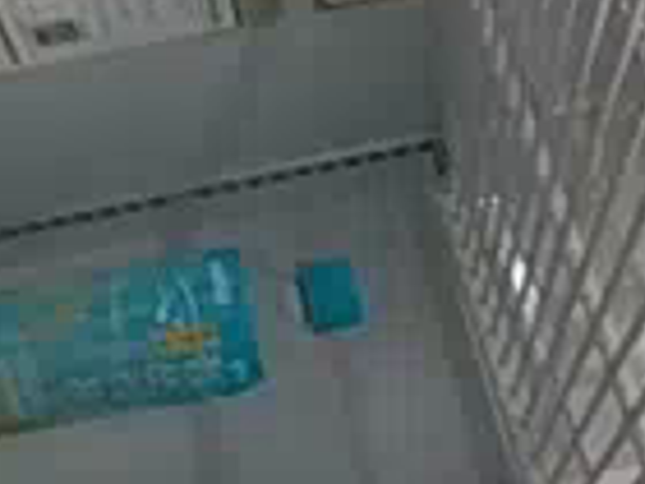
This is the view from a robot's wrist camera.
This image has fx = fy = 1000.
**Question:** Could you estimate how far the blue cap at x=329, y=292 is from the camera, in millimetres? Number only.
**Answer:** 410

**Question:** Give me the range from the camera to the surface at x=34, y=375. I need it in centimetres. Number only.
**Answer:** 39.0

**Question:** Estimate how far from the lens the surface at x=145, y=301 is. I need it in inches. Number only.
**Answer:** 15.5

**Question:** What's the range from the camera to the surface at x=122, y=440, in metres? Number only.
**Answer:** 0.536

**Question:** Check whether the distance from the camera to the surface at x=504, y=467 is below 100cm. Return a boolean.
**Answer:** true

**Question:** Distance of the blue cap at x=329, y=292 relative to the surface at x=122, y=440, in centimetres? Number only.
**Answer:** 18.8

